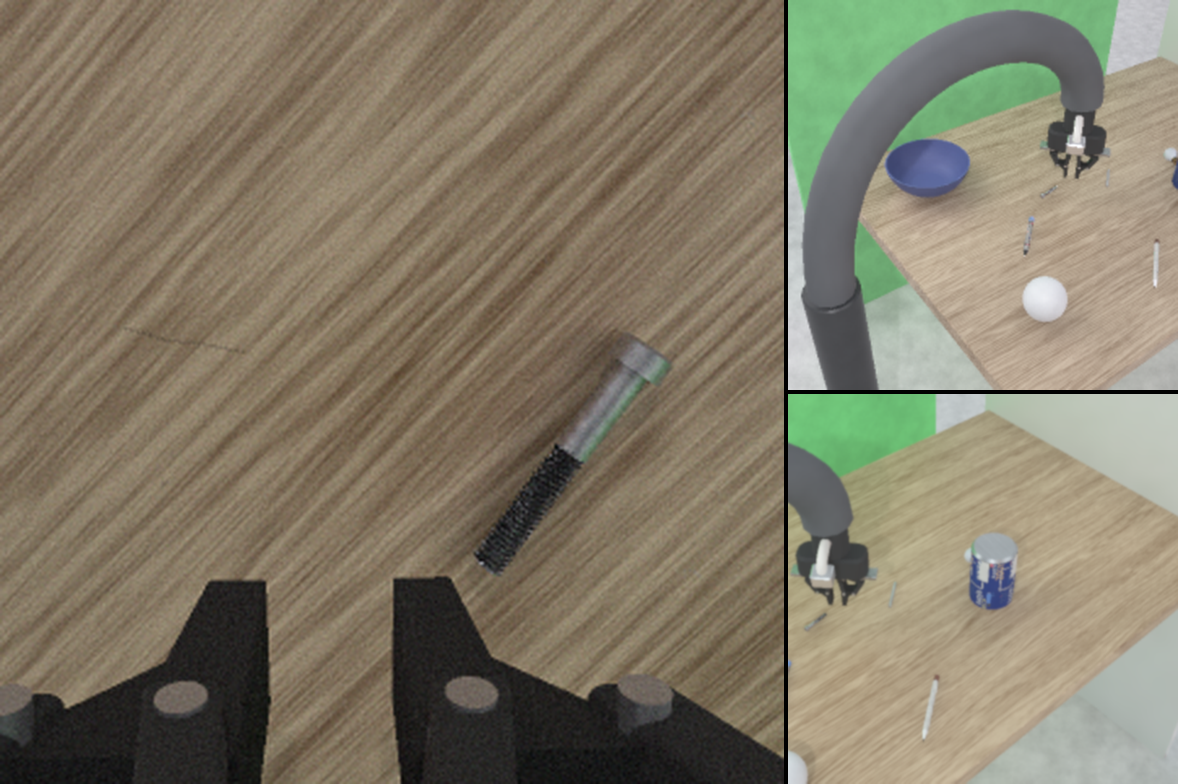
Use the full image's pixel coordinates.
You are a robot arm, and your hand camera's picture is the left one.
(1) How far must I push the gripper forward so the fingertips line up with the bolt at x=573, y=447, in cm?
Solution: Roughly 3.5 centimetres ahead of the tips.
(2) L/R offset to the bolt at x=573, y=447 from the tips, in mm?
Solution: About 38 millimetres right, I think.
